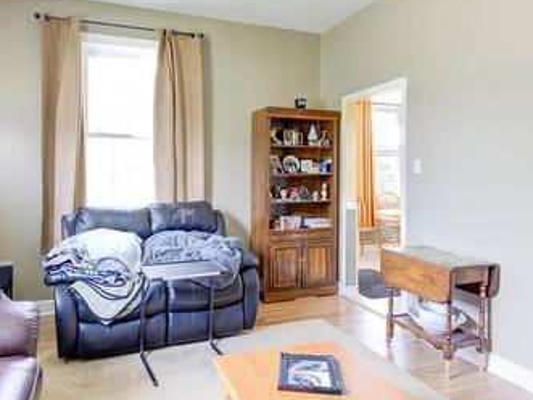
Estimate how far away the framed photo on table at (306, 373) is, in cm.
164.9
